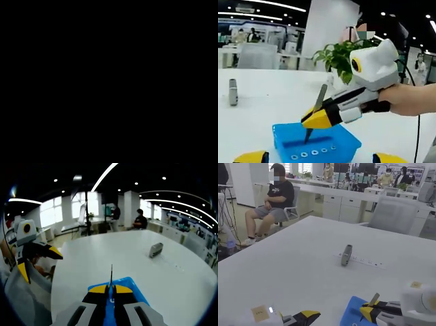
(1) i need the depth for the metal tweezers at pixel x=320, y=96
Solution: I'd say 23.3 centimetres.
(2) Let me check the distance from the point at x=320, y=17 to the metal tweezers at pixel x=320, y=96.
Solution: approx 330.7 centimetres
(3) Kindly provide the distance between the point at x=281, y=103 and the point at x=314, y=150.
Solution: The distance is about 28.3 centimetres.
